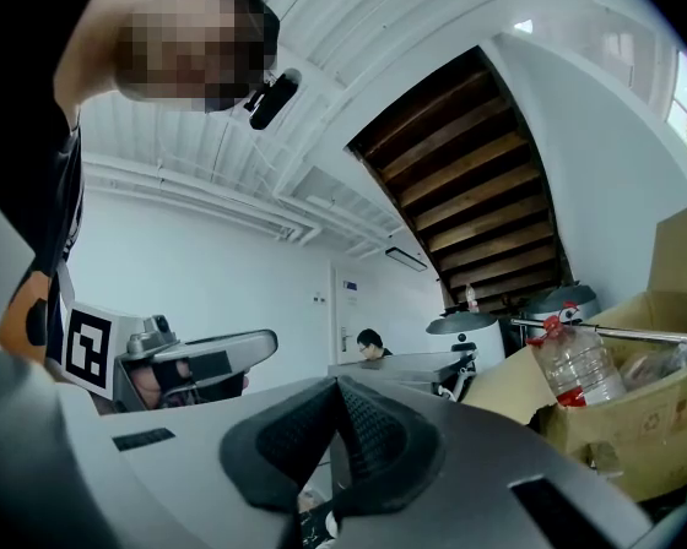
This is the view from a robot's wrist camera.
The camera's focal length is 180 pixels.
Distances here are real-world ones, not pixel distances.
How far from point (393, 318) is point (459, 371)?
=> 2.55 metres
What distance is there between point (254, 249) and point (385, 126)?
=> 1.84 metres
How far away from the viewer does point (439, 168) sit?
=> 1.32 metres
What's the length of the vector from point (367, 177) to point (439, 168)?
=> 0.63 metres
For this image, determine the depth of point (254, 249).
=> 2.07 metres
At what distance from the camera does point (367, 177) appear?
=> 1.58 metres
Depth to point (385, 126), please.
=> 1.24 metres
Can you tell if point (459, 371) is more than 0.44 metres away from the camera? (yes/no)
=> Yes
